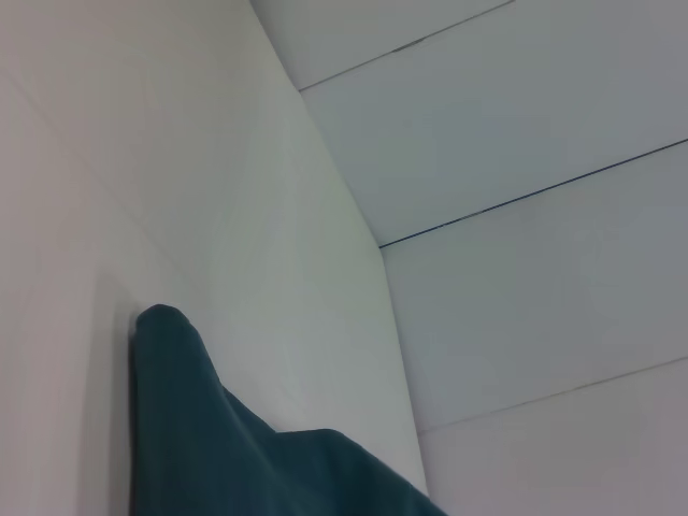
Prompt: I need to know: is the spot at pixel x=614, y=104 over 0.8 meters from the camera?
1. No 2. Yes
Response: 2

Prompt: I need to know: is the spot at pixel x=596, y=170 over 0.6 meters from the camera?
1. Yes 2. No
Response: 1

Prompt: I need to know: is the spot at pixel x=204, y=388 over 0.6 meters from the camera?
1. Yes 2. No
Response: 2

